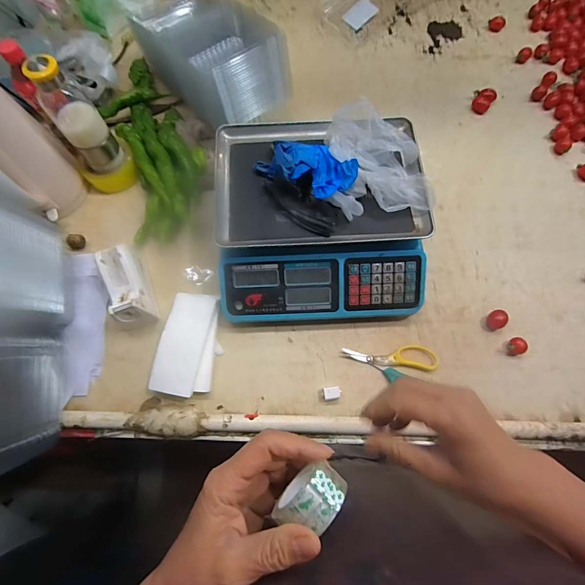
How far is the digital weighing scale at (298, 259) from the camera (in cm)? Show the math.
Edges: (214, 225), (435, 226)
True span ≈ 37.4 cm
Span in pixels = √((435 − 214)² + (226 − 225)²) = 221 px
Focal length ≈ 340 px
Distance from the camera = focal length × true span ÷ span in pixels = 340 × 37.4 ÷ 221 = 57.5 cm
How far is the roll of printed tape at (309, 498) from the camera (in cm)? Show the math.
Edges: (326, 461), (281, 525)
True span ≈ 5.2 cm
Span in pixels = √((326 − 281)² + (525 − 461)²) = 78 px
Distance from the camera = focal length × true span ÷ span in pixels = 340 × 5.2 ÷ 78 = 22.7 cm
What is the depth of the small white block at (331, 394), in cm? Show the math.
Edges: (322, 393), (341, 393)
True span ≈ 3.0 cm
Span in pixels = 341 − 322 = 19 px
Distance from the camera = focal length × true span ÷ span in pixels = 340 × 3.0 ÷ 19 = 53.7 cm
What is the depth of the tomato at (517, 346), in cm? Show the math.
Edges: (507, 346), (528, 346)
True span ≈ 3.5 cm
Span in pixels = 528 − 507 = 21 px
Distance from the camera = focal length × true span ÷ span in pixels = 340 × 3.5 ÷ 21 = 56.7 cm
